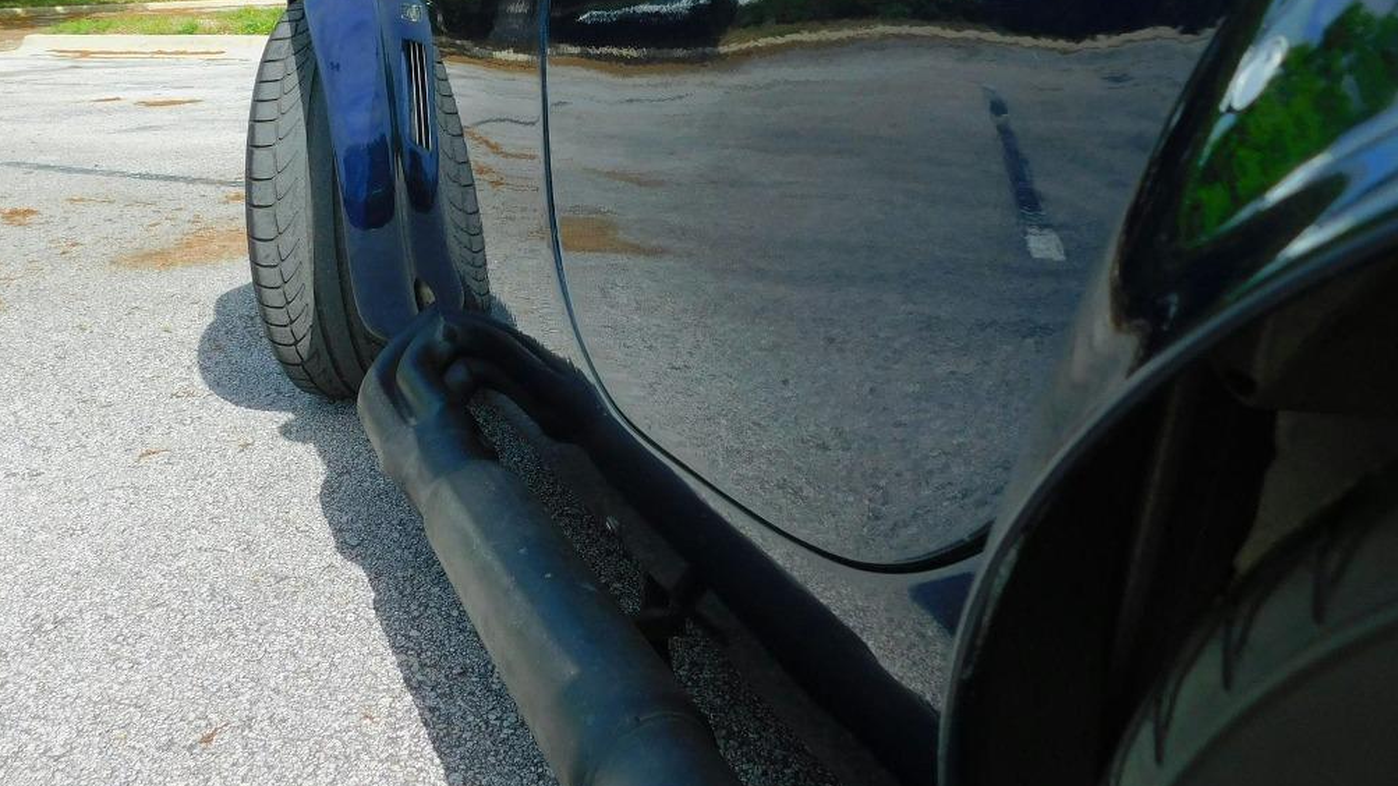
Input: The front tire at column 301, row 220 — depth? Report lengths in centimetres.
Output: 218.9 centimetres.
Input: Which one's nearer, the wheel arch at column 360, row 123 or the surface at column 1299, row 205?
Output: The surface at column 1299, row 205.
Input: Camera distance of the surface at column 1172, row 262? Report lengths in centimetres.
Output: 95.9 centimetres.
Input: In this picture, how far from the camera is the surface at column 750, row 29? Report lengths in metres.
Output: 1.313 metres.
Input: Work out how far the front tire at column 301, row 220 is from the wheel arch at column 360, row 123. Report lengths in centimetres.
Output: 24.4 centimetres.
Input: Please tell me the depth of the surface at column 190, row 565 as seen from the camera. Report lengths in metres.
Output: 1.973 metres.
